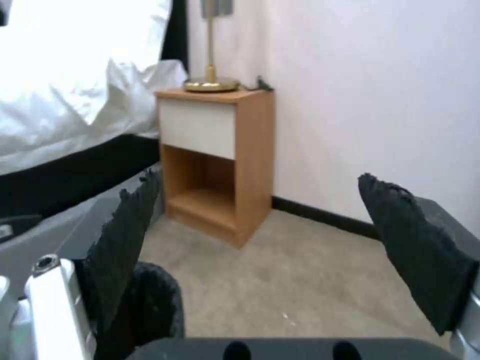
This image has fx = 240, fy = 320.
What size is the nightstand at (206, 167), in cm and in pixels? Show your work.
True span ≈ 49.2 cm
Opposite edges: (163, 167), (272, 169)
Span in pixels = √((272 − 163)² + (169 − 167)²) = 109 px
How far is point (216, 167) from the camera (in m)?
1.297
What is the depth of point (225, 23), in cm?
115.5
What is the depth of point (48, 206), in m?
0.752
